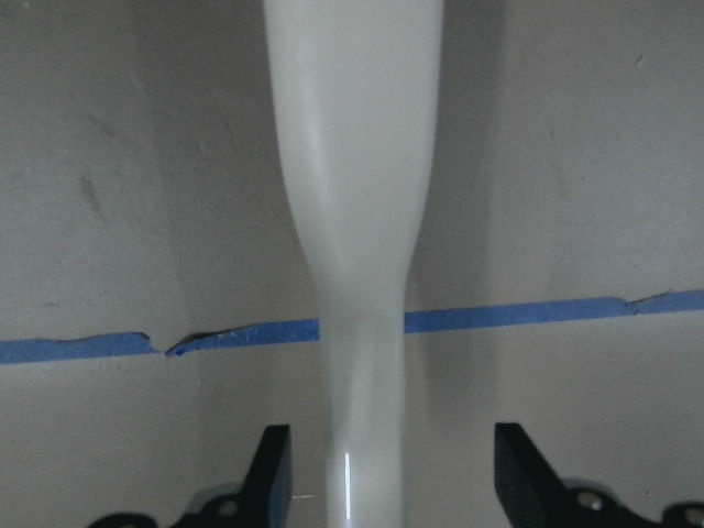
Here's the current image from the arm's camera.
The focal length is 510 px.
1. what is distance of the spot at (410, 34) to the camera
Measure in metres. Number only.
0.114
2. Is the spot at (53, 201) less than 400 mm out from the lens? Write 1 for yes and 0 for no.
1
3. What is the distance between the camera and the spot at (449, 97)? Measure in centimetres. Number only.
16.8
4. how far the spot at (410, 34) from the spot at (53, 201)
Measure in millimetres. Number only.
128
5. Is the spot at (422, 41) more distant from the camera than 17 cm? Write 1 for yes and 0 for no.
0
